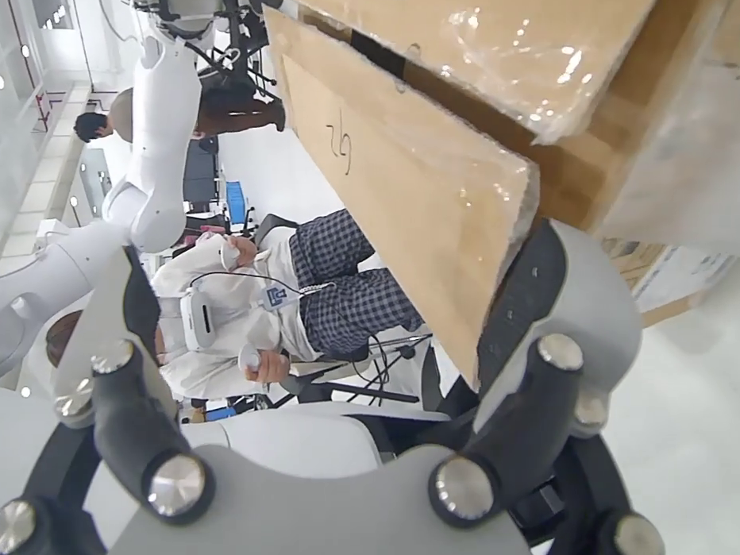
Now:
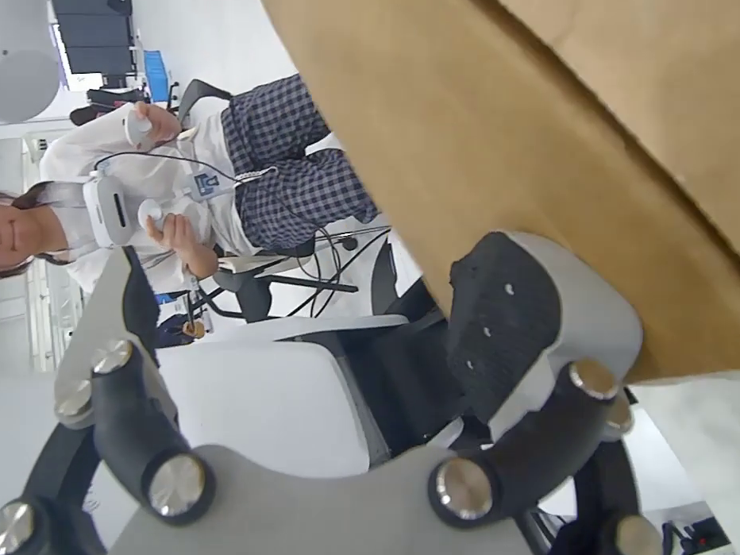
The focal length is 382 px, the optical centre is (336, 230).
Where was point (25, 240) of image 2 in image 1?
hidden
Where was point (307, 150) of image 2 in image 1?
[359, 267]
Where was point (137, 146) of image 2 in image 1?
[228, 269]
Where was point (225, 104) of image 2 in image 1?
[292, 231]
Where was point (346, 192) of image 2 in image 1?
[393, 306]
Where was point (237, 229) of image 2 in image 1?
[302, 335]
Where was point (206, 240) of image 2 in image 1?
[275, 346]
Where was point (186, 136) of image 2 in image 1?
[261, 258]
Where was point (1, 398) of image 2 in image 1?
hidden
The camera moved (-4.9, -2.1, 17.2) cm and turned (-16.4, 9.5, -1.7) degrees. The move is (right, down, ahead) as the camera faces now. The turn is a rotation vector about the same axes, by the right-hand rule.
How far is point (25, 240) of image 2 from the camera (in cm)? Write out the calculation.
Match in image 1: hidden, so can't triangulate
Depth by eye ~ 79.6 cm
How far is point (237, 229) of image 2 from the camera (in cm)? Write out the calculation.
Match in image 1: (302, 335)
Lens distortion: small
Corrected for the turn = (302, 335) rotated by (16.4, -9.5, 1.7) degrees = (237, 222)
Shift in y = 222 - 229 = -7 px, too small to triangulate
Depth by eye ~ 97.3 cm
